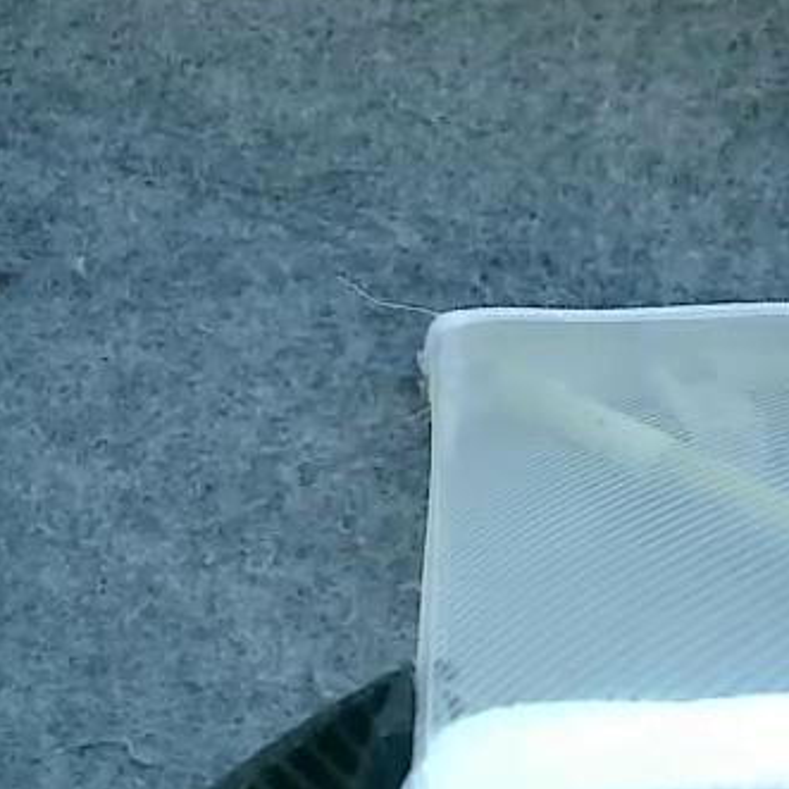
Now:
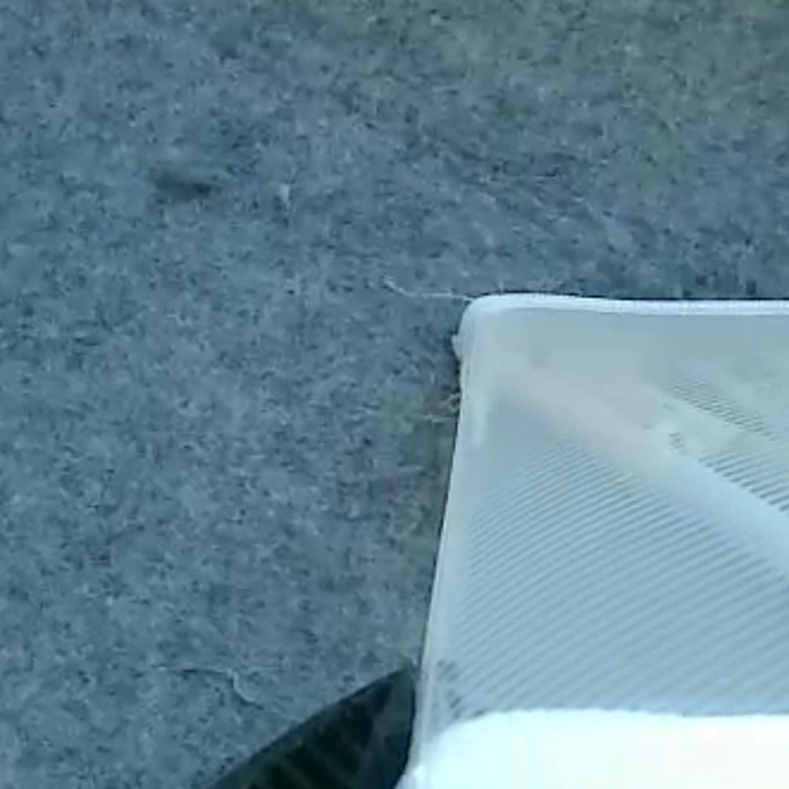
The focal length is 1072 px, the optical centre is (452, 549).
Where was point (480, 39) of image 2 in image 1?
[235, 77]
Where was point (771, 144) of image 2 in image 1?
[534, 118]
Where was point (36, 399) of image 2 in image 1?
out of view
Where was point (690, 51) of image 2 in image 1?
[438, 46]
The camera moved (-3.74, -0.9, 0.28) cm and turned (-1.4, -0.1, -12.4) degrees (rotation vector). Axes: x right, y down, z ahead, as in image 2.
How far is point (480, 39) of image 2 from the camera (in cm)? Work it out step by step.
In image 1: (235, 77)
Lens distortion: small
With the camera's turn undone = (235, 77) rotated by (1.4, 0.1, 12.4) degrees = (345, 10)
Disparity in x = 345 - 480 = -135 px
Pixels from centre = 345 - 452 = -107 px
Depth = (focal length · move right - pixels from centre · move ahead) / disparity = (1072 · (-3.74) - (-107) · 0.28) / (-135) = (-4009.28 - (-29.96)) / (-135) = -3979.32 / (-135) = 29.5 cm
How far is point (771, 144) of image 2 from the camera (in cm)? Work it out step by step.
In image 1: (534, 118)
Lens distortion: small
With the camera's turn undone = (534, 118) rotated by (1.4, 0.1, 12.4) degrees = (631, 116)
Disparity in x = 631 - 771 = -140 px
Pixels from centre = 631 - 452 = 179 px
Depth = (focal length · move right - pixels from centre · move ahead) / disparity = (1072 · (-3.74) - 179 · 0.28) / (-140) = (-4009.28 - 50.12) / (-140) = -4059.4 / (-140) = 29.0 cm
